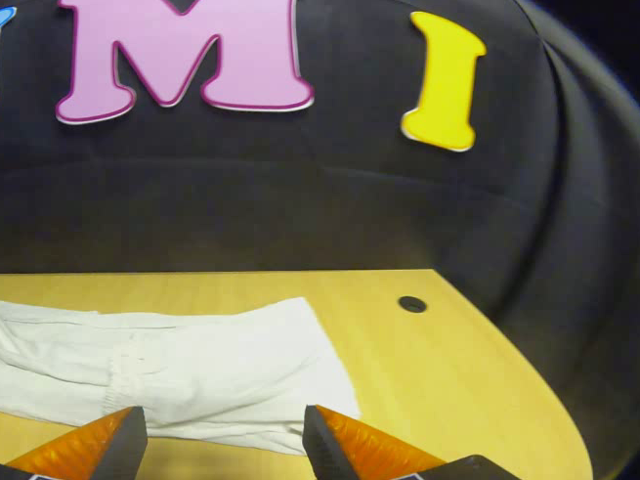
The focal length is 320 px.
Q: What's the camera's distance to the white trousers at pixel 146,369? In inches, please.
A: 10.7 inches
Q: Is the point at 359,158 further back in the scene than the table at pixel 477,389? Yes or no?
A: yes
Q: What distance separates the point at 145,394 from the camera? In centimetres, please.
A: 23.8 centimetres
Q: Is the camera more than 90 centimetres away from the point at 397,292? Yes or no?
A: no
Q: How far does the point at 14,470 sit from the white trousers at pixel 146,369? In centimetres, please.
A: 27.1 centimetres
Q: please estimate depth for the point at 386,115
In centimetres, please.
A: 46.6 centimetres
